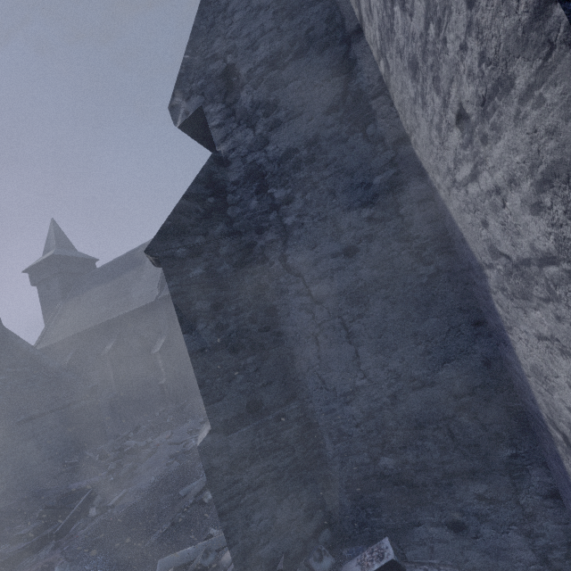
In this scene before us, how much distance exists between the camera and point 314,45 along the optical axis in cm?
380

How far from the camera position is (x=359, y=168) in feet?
11.8

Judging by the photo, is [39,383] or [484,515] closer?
[484,515]

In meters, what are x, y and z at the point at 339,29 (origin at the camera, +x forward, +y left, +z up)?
(3.68, -0.70, 3.30)

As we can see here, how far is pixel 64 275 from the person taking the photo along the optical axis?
26625mm

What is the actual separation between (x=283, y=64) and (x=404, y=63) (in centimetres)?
206

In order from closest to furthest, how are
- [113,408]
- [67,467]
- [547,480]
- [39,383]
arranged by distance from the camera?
1. [547,480]
2. [67,467]
3. [39,383]
4. [113,408]

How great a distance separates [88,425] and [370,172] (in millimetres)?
17504

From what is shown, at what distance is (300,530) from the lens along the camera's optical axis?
3543mm

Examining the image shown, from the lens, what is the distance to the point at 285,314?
155 inches

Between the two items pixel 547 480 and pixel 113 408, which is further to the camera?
pixel 113 408

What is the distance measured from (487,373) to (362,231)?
211 centimetres

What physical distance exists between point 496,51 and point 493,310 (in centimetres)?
219

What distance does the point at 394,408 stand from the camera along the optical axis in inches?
136

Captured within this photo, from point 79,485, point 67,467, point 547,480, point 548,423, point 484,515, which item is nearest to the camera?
point 548,423

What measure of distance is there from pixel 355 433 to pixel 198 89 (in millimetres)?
5434

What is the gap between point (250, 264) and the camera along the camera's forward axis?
4.08 metres

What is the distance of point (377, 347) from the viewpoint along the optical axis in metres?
3.53

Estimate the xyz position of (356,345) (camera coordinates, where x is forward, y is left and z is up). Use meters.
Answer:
(3.62, -0.90, -0.76)

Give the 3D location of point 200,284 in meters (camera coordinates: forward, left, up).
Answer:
(3.84, 1.15, 0.02)

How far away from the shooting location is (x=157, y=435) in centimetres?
1353

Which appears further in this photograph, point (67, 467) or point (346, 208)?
point (67, 467)

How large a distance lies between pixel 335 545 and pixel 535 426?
279 cm
